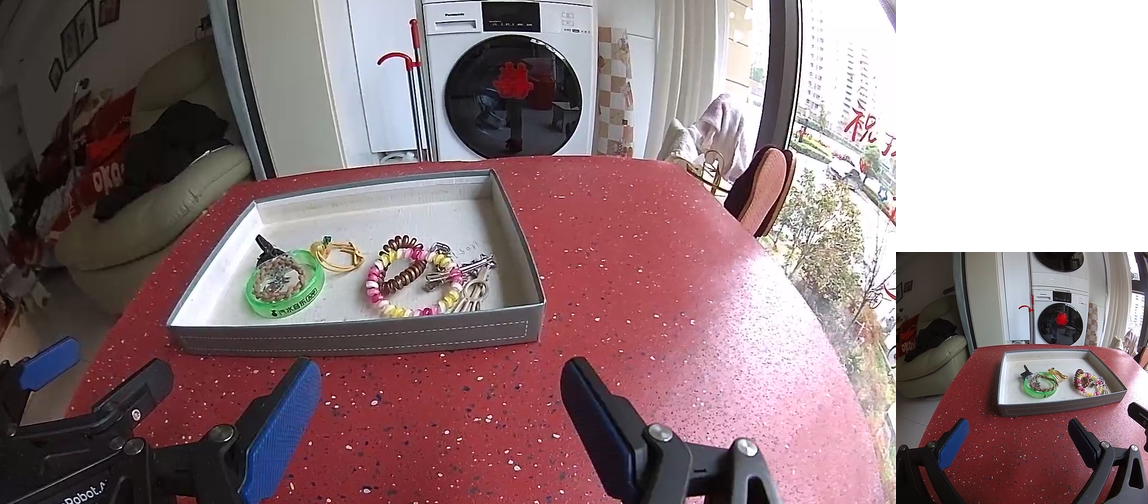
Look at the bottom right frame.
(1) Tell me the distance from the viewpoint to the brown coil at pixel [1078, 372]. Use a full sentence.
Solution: The camera is 272 millimeters from the brown coil at pixel [1078, 372].
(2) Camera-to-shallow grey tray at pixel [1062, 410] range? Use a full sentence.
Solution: The shallow grey tray at pixel [1062, 410] sits about 211 millimeters away.
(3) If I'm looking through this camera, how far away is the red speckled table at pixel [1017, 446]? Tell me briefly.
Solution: Its depth is about 167 millimeters.
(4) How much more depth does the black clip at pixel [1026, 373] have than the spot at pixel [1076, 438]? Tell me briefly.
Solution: Looks like 201 millimeters.
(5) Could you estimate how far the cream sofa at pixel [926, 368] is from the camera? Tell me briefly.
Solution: It's 718 millimeters away.
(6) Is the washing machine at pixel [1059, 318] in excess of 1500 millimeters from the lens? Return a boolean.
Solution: False
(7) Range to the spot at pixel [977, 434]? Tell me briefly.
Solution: It's 185 millimeters away.
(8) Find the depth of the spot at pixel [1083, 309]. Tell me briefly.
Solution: That's 987 millimeters.
